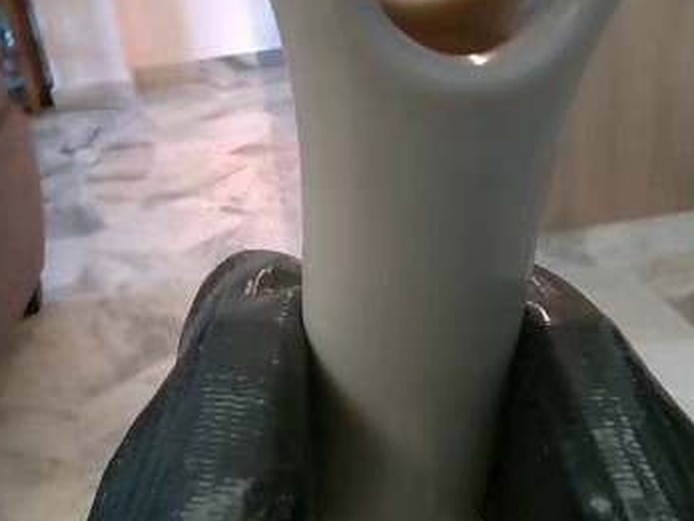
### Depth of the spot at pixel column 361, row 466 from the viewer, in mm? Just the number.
75

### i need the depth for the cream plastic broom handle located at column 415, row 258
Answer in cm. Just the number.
6.6

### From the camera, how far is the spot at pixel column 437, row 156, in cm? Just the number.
6.2

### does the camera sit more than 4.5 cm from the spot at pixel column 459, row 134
yes

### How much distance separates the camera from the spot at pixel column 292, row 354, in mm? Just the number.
68

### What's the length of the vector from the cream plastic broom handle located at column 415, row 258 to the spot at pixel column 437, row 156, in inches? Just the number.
0.4

